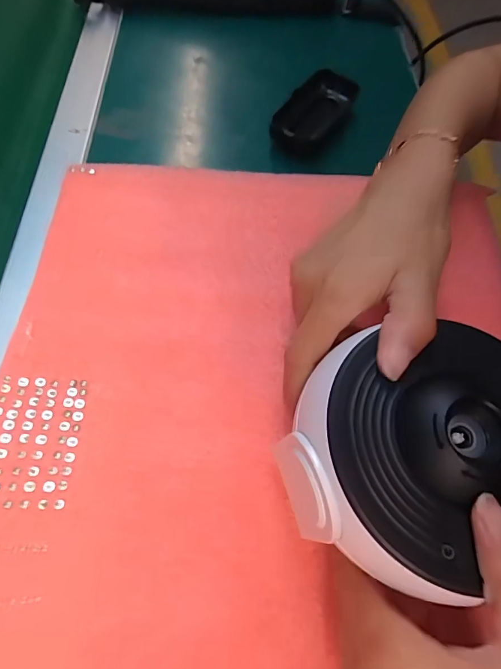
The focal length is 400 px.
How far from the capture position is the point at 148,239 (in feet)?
1.040

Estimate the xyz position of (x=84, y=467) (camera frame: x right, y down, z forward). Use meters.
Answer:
(-0.103, 0.081, 0.250)

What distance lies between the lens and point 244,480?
25.4 cm

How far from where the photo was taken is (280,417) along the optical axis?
0.894 ft

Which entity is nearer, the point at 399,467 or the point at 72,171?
the point at 399,467

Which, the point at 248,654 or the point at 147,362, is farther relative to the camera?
the point at 147,362

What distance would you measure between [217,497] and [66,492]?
0.090 metres

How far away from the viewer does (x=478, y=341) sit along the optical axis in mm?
192

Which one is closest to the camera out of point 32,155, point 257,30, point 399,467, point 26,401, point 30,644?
point 399,467

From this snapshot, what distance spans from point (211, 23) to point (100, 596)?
1.876ft

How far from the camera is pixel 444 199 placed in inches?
8.27

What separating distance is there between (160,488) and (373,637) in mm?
130

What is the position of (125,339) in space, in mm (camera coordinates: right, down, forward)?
(-89, 3, 281)

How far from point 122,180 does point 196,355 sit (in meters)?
0.174

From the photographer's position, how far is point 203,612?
0.735 ft

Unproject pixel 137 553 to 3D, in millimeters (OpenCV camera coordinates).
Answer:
(-63, 120, 230)

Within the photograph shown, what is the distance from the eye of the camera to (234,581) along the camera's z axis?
0.230 m

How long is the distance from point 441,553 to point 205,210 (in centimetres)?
27.6

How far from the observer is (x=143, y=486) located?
0.245 metres

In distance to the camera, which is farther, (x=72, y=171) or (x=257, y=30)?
(x=257, y=30)

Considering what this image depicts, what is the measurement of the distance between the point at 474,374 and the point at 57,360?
246 millimetres

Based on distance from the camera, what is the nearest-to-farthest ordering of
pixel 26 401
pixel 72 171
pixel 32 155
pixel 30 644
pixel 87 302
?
pixel 30 644 → pixel 26 401 → pixel 87 302 → pixel 72 171 → pixel 32 155

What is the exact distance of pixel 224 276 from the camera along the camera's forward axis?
1.016ft
